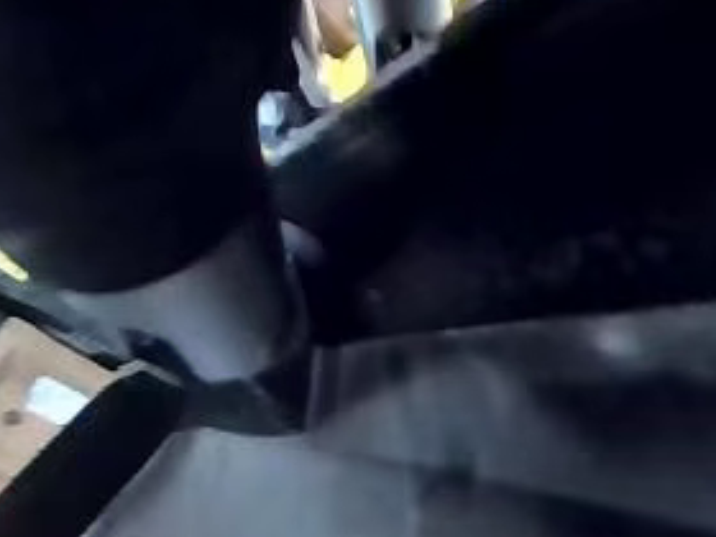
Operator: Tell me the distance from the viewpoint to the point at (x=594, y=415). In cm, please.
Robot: 11.5cm
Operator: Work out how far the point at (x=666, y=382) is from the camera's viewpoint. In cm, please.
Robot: 10.9cm
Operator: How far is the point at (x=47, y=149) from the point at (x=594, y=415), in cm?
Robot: 8.1cm
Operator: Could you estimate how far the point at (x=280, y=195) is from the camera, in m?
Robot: 0.132m
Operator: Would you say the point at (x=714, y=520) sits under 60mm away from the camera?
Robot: no
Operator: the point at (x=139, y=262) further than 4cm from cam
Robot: yes
